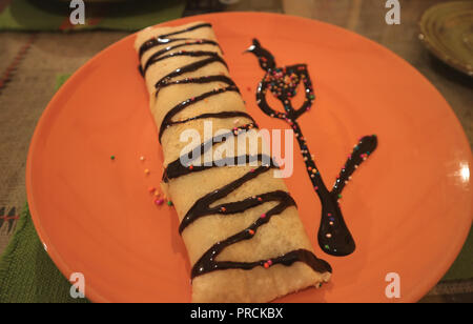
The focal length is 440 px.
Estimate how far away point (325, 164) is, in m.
0.284
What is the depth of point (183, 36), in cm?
32.1
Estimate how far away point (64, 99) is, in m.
0.300
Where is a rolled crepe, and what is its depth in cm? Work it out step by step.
Position in the image: (216, 195)
Opposite edges: (163, 28), (270, 300)
Size in the image = sqrt((270 - 163)^2 + (300 - 28)^2) = 292 px
Physical size: about 16.0 cm
Depth = focal length * physical size / size in the image = 440 * 16.0 / 292 = 24.1 cm
